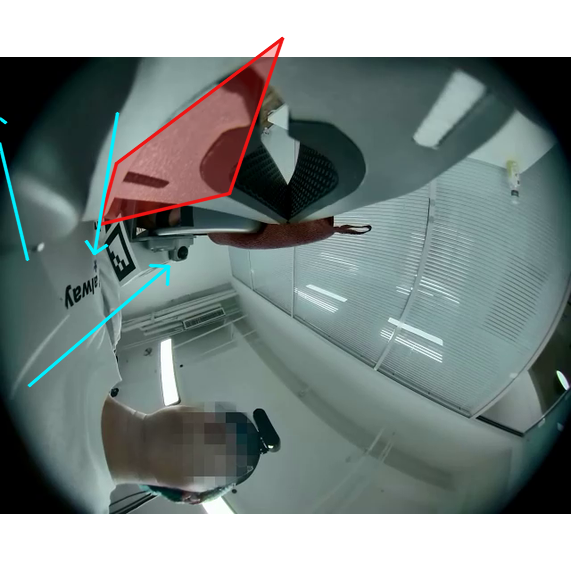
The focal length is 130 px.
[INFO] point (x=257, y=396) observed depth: 5 feet
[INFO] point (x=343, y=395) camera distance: 4 feet
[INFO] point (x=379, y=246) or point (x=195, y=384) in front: point (x=379, y=246)
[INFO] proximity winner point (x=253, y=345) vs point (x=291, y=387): point (x=291, y=387)
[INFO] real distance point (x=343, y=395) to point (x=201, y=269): 12 feet
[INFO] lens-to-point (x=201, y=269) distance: 9 feet
